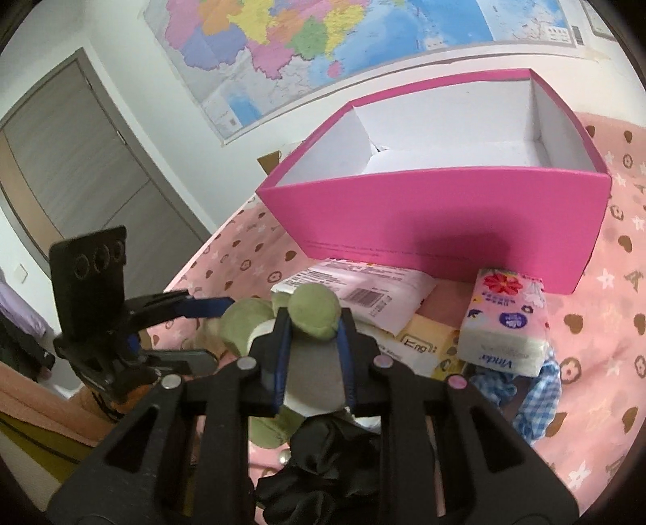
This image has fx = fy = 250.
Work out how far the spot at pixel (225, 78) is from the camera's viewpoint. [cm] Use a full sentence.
The distance from the camera to the spot at pixel (225, 78) is 48.9 centimeters.
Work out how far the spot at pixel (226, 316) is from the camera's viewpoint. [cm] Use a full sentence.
The distance from the camera to the spot at pixel (226, 316) is 16.1 centimeters.
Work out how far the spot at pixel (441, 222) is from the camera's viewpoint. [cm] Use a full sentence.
The distance from the camera to the spot at pixel (441, 222) is 14.4 centimeters.
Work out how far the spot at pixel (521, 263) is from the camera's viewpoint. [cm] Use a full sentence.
The distance from the camera to the spot at pixel (521, 263) is 12.3 centimeters.
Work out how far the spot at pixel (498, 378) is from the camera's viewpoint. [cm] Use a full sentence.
The distance from the camera to the spot at pixel (498, 378) is 9.5 centimeters.
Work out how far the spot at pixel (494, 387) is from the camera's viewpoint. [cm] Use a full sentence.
The distance from the camera to the spot at pixel (494, 387) is 9.4 centimeters.
